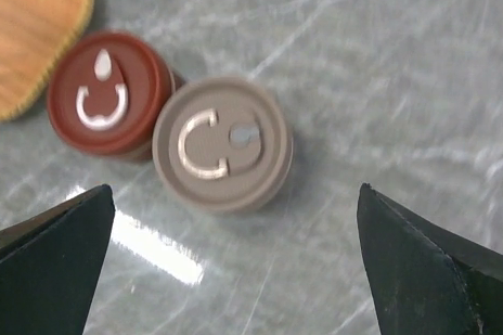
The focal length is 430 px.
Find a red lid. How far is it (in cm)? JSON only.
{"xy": [111, 87], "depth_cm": 37.3}
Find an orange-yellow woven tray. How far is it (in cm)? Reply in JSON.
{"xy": [18, 0], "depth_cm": 48.5}
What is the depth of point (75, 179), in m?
0.44
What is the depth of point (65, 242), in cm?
11.2
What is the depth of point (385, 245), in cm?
11.7
